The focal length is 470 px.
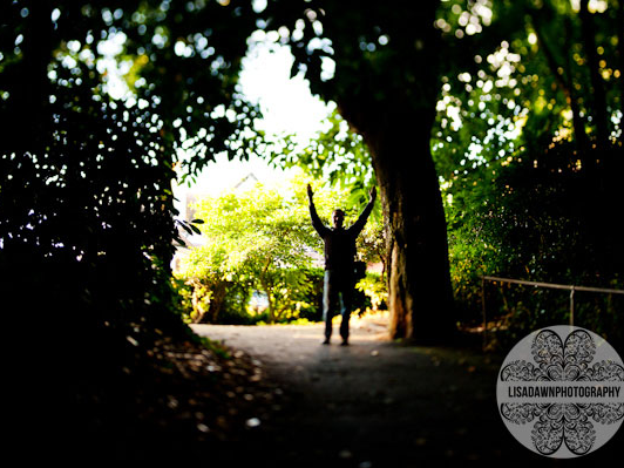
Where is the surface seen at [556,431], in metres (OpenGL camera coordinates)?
(2.21, -1.78, -4.30)

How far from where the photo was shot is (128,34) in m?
4.64

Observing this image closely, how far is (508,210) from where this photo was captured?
8674 millimetres

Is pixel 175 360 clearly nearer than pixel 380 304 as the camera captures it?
Yes

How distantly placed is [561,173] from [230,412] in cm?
650

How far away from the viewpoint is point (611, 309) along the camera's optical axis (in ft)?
19.2

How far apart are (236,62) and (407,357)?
150 inches

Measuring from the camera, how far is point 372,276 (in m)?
12.5

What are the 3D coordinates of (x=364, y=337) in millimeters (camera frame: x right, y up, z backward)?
(784, -1556, -7075)

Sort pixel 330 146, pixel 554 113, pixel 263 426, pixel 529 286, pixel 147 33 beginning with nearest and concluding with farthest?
pixel 263 426 < pixel 147 33 < pixel 554 113 < pixel 529 286 < pixel 330 146

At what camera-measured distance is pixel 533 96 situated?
17.9 ft

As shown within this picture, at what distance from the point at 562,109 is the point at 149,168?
5467 mm

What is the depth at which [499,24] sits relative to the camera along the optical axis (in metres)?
3.70

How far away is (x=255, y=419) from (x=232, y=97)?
498cm

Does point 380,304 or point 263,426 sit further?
point 380,304

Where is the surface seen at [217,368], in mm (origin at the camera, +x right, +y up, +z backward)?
(-1063, -1517, -5230)

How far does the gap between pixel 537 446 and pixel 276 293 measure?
1374 centimetres

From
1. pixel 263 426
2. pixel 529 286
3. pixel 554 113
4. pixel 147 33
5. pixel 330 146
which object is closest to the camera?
pixel 263 426

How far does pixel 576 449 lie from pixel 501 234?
207 inches

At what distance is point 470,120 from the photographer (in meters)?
6.85

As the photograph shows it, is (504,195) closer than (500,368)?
No

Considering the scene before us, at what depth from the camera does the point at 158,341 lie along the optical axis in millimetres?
5761

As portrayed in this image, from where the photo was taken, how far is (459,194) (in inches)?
357
